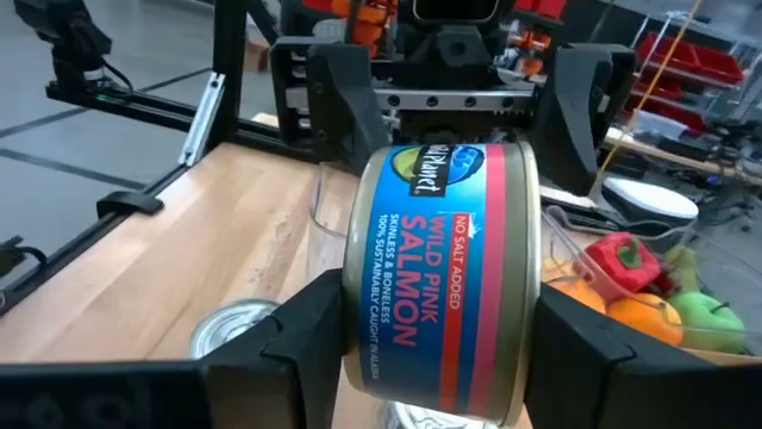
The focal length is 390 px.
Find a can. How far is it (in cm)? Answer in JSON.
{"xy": [441, 280], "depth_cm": 8.7}
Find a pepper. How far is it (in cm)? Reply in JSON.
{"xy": [620, 254], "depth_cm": 42.5}
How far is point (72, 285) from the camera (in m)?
0.323
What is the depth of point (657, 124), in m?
2.210
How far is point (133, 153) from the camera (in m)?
2.074
